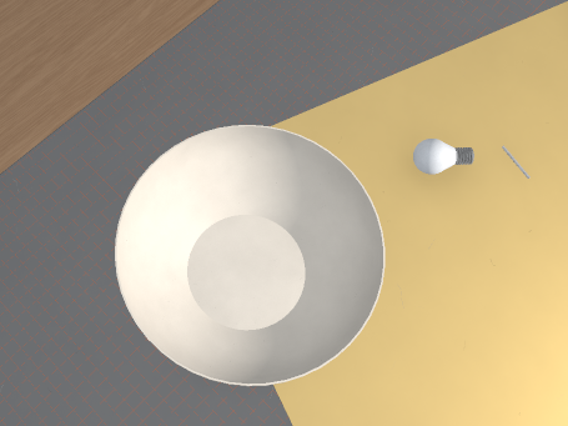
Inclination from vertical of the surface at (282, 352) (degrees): 45°
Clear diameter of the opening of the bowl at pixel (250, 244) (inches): 8.3 in
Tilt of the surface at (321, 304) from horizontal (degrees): 41°
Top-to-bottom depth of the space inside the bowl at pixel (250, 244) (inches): 3.1 in
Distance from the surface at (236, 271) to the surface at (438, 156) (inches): 8.5 in
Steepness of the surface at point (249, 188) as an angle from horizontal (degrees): 42°
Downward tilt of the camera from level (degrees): 69°
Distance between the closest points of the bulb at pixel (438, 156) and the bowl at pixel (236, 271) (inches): 3.8 in
